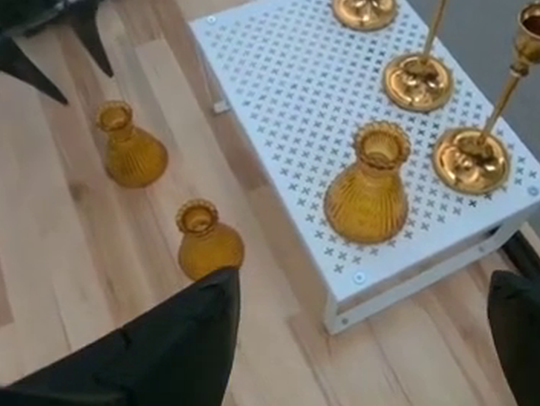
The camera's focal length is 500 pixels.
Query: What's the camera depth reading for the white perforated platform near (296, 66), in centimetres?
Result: The white perforated platform near (296, 66) sits 47.5 centimetres from the camera.
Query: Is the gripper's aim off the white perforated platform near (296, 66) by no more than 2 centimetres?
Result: no
